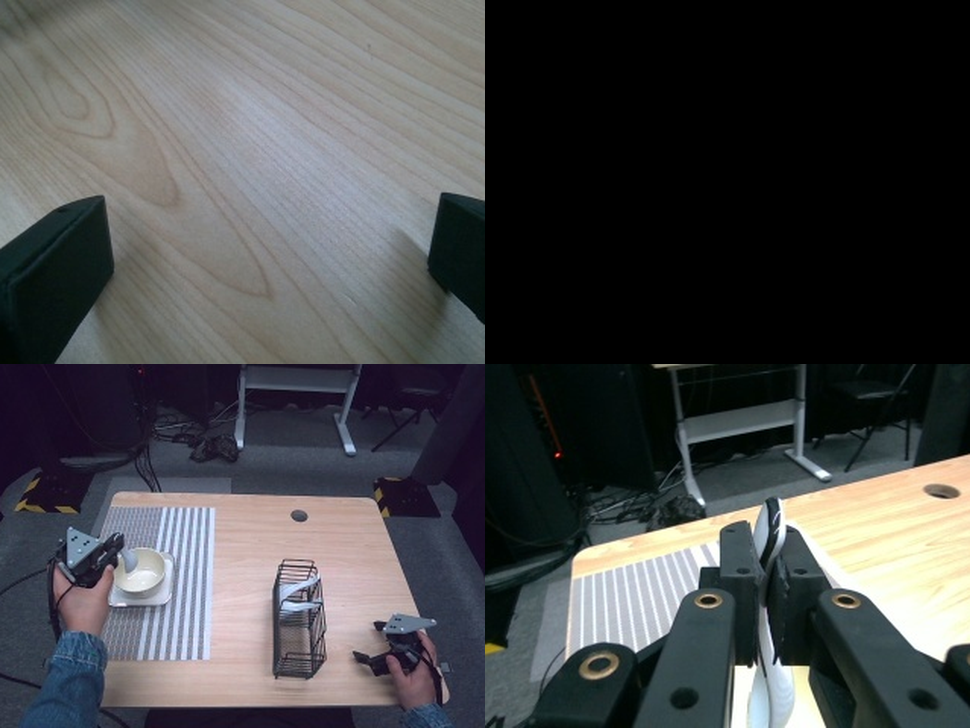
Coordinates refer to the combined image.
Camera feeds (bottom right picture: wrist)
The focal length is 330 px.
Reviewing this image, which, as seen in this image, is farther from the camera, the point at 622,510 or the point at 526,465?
the point at 622,510

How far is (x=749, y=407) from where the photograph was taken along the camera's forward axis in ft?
6.33

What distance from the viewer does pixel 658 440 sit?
2.07 meters

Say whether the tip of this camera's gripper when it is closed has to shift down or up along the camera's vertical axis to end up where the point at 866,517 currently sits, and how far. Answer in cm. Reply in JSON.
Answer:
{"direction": "up", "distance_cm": 4.6}

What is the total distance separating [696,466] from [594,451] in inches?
26.41

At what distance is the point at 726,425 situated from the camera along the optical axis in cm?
193.8

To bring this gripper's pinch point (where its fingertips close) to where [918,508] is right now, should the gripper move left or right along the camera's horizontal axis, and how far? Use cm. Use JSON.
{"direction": "right", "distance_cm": 26.3}

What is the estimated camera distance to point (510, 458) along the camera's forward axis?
1265mm

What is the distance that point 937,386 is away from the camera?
131.3 centimetres

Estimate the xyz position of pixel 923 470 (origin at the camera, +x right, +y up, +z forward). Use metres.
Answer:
(0.338, 0.129, 0.559)

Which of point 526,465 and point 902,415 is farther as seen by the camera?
point 902,415

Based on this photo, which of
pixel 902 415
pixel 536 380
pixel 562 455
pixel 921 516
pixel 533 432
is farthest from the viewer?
pixel 902 415

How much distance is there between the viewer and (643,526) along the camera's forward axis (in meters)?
1.72

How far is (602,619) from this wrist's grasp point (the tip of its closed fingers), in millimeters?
282

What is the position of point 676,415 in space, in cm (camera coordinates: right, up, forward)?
(-27.9, 72.3, 180.5)

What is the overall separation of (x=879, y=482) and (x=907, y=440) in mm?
1739

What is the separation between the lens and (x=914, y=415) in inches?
89.72

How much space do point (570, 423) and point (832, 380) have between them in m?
1.65

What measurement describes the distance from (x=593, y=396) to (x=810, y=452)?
4.573 ft

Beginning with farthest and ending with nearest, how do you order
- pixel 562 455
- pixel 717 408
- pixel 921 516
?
pixel 717 408, pixel 562 455, pixel 921 516

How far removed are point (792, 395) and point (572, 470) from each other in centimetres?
145.6

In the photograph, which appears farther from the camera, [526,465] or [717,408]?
[717,408]

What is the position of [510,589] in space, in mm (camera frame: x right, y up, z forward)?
(-908, -181, 1365)

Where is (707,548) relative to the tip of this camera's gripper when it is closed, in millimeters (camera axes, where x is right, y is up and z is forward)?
(-38, 3, 319)

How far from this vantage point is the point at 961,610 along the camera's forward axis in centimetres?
31.5

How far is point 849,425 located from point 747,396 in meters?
0.82

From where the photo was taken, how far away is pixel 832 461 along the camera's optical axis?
2.10 meters
